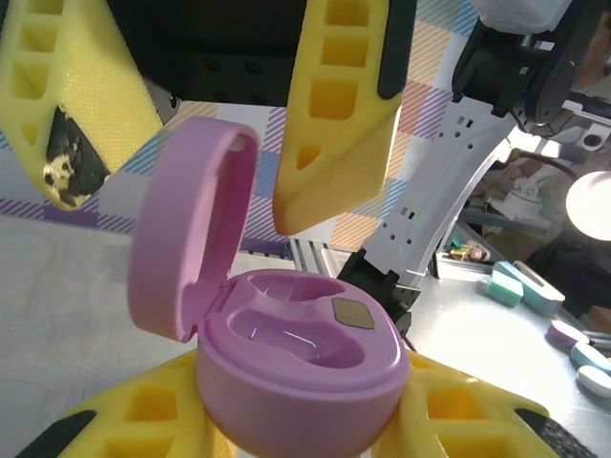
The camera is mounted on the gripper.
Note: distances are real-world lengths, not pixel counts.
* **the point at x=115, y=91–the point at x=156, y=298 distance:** 3.1 in.
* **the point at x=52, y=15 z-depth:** 3.7 in.
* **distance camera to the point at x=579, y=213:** 28.8 in.
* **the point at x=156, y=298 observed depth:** 2.4 in.
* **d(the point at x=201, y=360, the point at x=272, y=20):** 4.5 in.
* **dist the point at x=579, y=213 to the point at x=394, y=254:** 22.5 in.
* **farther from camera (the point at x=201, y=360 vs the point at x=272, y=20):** The point at x=272, y=20.
